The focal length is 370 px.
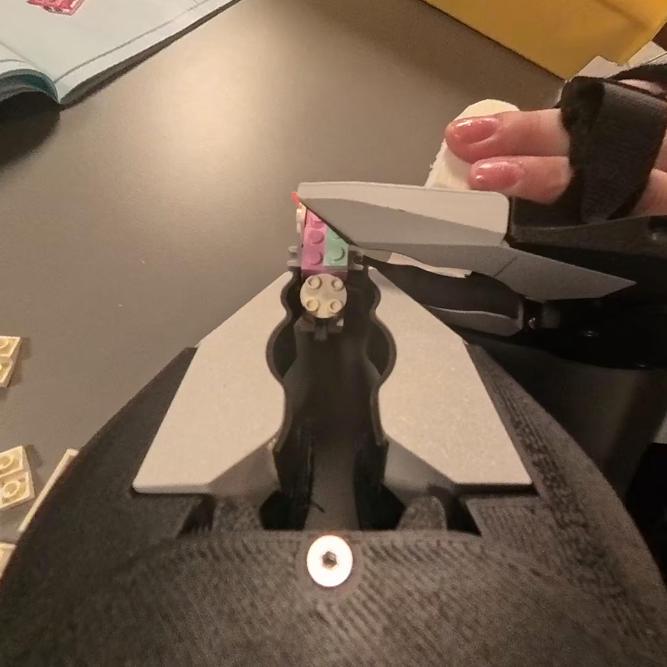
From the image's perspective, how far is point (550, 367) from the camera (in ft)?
0.626

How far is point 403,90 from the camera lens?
0.224 m

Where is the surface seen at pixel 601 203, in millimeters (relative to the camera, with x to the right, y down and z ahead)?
(75, -37, 100)

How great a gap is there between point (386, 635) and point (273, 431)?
3.7 centimetres

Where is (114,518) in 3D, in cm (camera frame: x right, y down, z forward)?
(-3.5, 2.9, 6.1)

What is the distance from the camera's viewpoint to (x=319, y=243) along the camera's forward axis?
12.5 centimetres

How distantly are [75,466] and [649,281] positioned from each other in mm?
143

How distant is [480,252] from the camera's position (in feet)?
0.346

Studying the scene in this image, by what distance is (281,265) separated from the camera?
0.551ft

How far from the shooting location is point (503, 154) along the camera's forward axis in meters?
0.111

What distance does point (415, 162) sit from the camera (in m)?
0.209

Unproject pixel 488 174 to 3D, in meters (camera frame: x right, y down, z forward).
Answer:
(0.046, -0.048, 0.107)

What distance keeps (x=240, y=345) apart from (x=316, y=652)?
6.4cm

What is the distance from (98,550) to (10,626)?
11 millimetres

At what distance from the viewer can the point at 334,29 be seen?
22.3 cm

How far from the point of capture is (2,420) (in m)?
0.124

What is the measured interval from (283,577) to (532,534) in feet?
0.126

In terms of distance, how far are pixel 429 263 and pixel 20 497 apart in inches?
5.84
